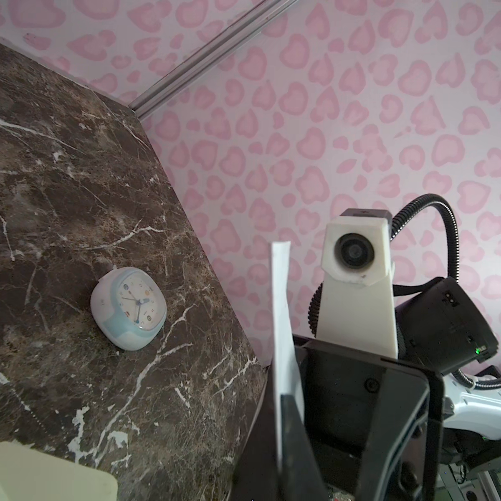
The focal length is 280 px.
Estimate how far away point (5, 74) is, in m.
0.387
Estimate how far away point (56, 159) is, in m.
0.404
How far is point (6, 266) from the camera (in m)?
0.285
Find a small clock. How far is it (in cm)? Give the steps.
Position in the image: (127, 315)
Edge pixels: (103, 276), (154, 337)
Size in pixels = √((154 - 103)² + (337 - 276)²) = 80 px
True size ≈ 9.8 cm
Distance from the camera = focal length · true size / size in pixels = 280 · 9.8 / 80 = 34.3 cm
